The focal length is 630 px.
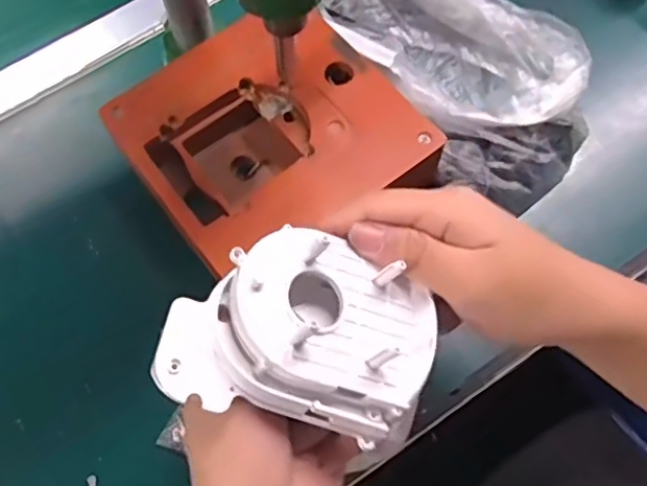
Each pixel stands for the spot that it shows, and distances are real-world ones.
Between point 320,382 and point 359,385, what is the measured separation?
1.6 cm

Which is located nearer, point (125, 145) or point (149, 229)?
point (125, 145)

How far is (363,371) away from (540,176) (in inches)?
8.92

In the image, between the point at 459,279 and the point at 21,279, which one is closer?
the point at 459,279

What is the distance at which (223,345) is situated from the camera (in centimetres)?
24.5

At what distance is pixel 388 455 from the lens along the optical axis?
0.352 m

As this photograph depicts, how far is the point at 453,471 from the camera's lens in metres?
0.447

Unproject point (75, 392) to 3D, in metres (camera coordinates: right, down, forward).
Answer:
(-0.154, 0.092, 0.384)

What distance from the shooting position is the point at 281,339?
241mm

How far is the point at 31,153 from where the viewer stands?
0.441 meters

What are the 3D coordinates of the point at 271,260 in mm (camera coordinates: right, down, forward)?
(-21, 7, 255)

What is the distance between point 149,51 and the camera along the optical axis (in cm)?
47.1

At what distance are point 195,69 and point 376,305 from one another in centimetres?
20.7

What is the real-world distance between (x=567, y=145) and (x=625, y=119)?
6.2 centimetres

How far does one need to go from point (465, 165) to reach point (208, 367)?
0.768 feet

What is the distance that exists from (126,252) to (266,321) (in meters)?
0.208

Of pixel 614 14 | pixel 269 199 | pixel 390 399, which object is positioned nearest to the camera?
pixel 390 399

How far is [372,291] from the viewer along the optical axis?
27.0cm

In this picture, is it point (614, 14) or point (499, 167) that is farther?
point (614, 14)

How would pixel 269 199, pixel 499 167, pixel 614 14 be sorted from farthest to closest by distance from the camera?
pixel 614 14 → pixel 499 167 → pixel 269 199

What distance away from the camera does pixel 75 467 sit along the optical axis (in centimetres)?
36.7

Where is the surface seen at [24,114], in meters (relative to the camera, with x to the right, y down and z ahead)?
(-0.225, -0.097, 0.457)

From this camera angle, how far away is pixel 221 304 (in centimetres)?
25.1
